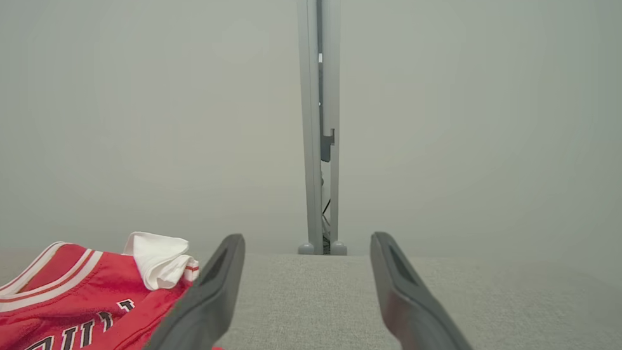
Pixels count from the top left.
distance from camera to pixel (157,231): 726 mm
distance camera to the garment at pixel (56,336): 257 mm
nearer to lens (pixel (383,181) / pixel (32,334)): pixel (32,334)
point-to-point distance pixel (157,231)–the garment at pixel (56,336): 487 mm
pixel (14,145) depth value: 689 mm
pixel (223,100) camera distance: 639 mm
